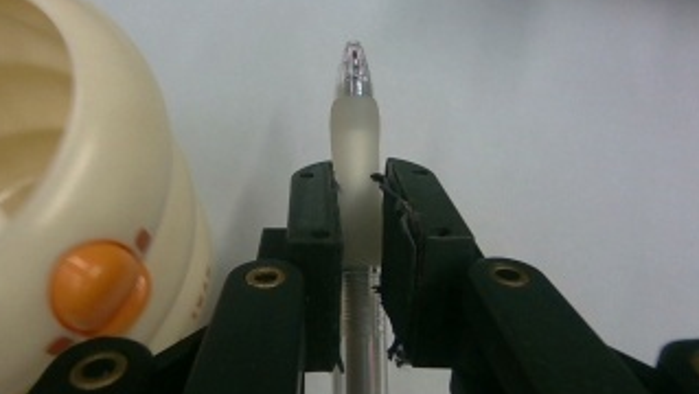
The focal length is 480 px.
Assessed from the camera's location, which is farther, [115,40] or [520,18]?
[520,18]

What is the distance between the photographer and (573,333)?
0.060m

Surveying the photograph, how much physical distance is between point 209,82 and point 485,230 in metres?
0.134

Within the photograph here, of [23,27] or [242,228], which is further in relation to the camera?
[242,228]

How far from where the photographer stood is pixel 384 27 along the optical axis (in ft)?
0.769

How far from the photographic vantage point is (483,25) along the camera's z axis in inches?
9.55

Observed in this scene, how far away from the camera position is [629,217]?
8.01 inches

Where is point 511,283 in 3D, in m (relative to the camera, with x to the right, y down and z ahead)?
(0.023, 0.012, 0.070)

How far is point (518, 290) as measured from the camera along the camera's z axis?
0.069 m

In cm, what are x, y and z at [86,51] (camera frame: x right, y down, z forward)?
(-5.2, -2.9, 8.9)

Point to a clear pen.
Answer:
[353,143]

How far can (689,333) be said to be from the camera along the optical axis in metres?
0.185

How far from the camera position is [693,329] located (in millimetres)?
186

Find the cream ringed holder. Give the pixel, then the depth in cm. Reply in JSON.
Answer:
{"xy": [69, 143], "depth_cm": 8.0}

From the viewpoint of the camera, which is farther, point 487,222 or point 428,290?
point 487,222

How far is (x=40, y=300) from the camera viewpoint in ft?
0.241

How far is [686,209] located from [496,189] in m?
0.081

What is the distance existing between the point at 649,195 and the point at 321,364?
0.605ft

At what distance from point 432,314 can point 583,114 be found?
184 mm
